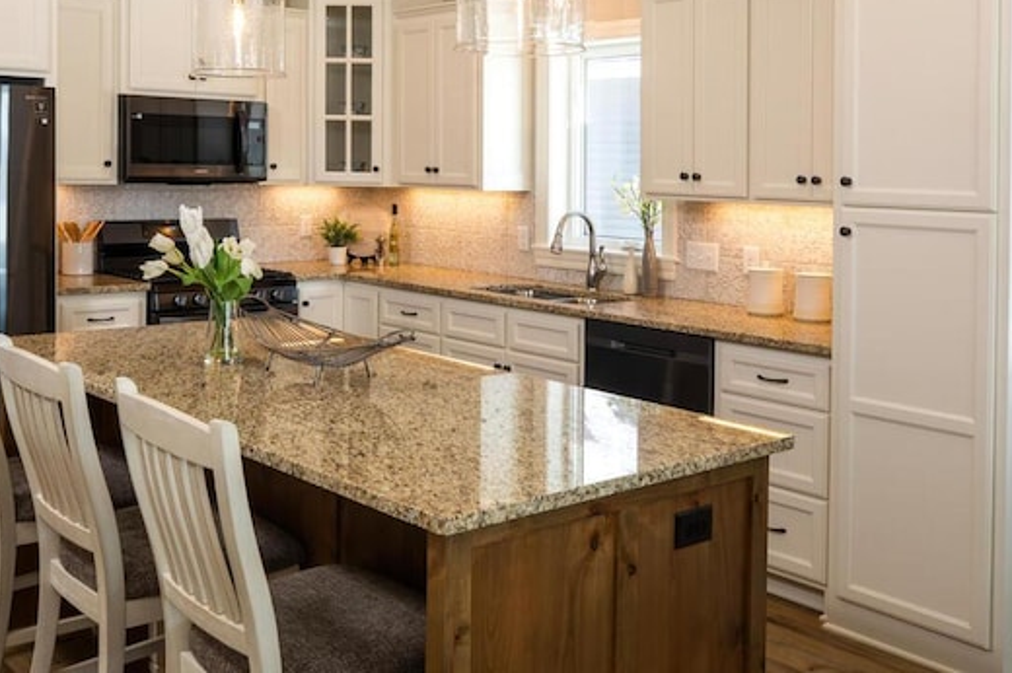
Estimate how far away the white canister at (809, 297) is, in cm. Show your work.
Edges: (812, 271), (812, 322)
Physical size ≈ 18.1 cm
Size in the image = 322 − 271 = 51 px
Focal length ≈ 1160 px
Distance from the camera = focal length × physical size ÷ size in the image = 1160 × 18.1 ÷ 51 = 411.7 cm
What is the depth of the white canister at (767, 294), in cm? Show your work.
Edges: (764, 267), (764, 316)
Physical size ≈ 18.4 cm
Size in the image = 316 − 267 = 49 px
Distance from the camera = focal length × physical size ÷ size in the image = 1160 × 18.4 ÷ 49 = 435.6 cm
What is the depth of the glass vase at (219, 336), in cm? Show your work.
Edges: (225, 300), (221, 365)
Physical size ≈ 17.7 cm
Size in the image = √((225 − 221)² + (365 − 300)²) = 65 px
Distance from the camera = focal length × physical size ÷ size in the image = 1160 × 17.7 ÷ 65 = 315.9 cm
